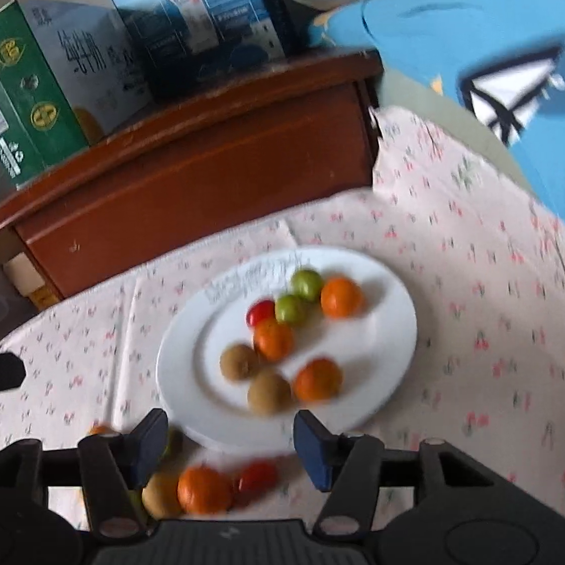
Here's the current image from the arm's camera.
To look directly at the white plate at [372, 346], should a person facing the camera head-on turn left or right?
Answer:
left
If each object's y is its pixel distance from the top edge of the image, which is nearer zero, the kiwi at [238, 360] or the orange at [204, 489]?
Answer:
the kiwi
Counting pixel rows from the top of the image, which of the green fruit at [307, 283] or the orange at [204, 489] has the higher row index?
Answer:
the orange
